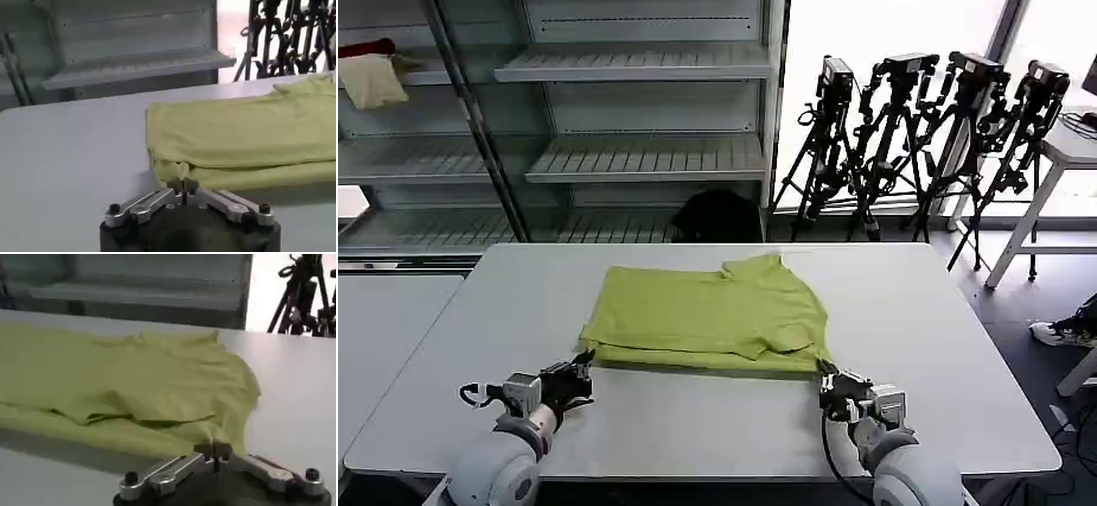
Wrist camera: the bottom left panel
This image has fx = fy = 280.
the spot at pixel 71,394 vs the spot at pixel 150,262, which is further away
Answer: spot at pixel 150,262
Determine the additional camera distance of the spot at pixel 70,341 over the T-shirt @ 103,377. Report lengths in meters.
Answer: 0.121
At what distance from the camera does the spot at pixel 113,304 appear? Report lengths in meters.
Answer: 1.524
Distance of the spot at pixel 155,309 from the lens? Report lengths in meters.
Answer: 1.472
What is the distance between the camera and the spot at pixel 157,410? Report lengths in meters.
Answer: 0.307
Where along the depth axis is the spot at pixel 35,265, counting from the camera? Report lengths in meters.
Answer: 1.307
dist the spot at pixel 35,265 to the T-shirt @ 103,377? Report lengths in meters.
Answer: 1.142
